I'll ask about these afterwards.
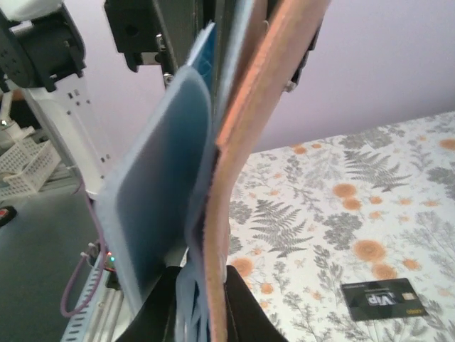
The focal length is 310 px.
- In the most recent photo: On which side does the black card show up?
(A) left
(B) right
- B
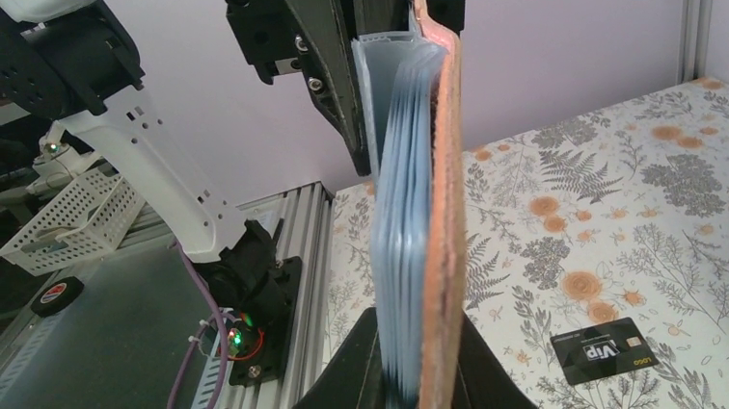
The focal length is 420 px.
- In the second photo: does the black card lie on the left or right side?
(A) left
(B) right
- B
